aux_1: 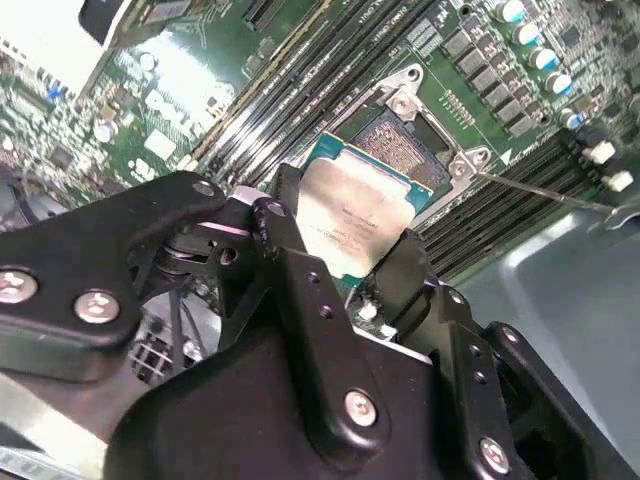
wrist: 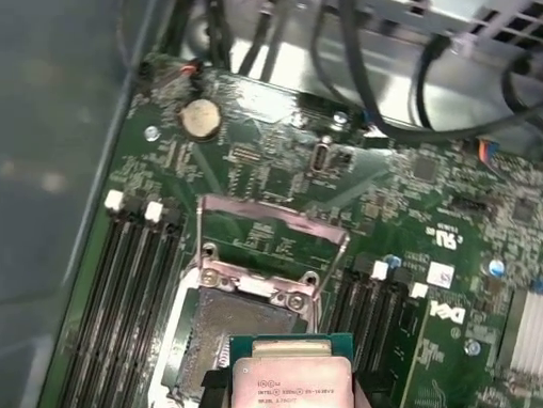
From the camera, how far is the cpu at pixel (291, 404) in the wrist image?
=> 5.6 inches
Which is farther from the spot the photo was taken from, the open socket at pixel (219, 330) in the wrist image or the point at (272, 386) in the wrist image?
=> The open socket at pixel (219, 330) in the wrist image
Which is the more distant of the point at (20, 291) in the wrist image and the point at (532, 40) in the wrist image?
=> The point at (532, 40) in the wrist image
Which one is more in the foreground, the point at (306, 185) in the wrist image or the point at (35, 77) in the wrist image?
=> The point at (35, 77) in the wrist image
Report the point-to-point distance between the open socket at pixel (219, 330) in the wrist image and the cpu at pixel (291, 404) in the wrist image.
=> 3.2 inches
